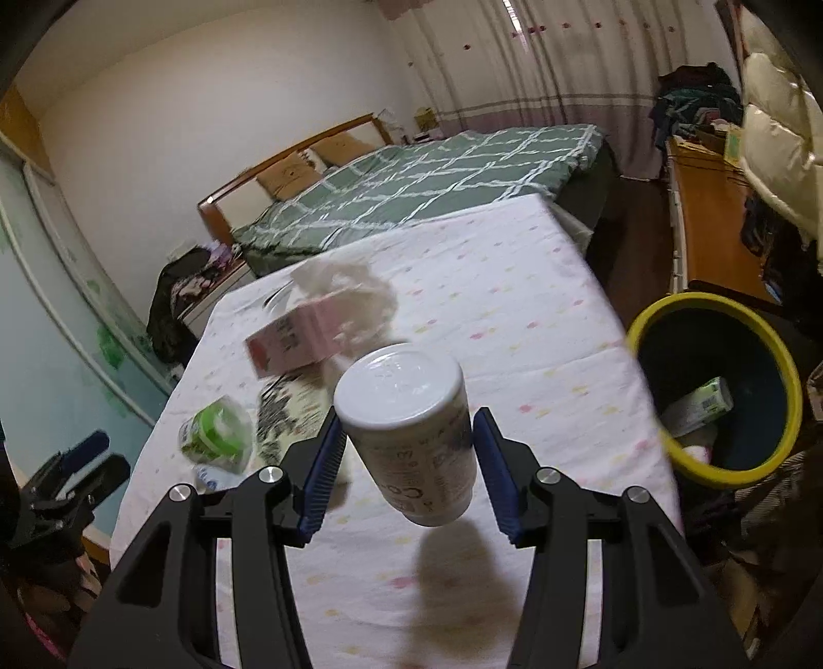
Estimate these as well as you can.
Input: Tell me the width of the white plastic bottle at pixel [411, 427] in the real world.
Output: 0.041 metres
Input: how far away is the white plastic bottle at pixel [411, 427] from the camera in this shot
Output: 0.093 metres
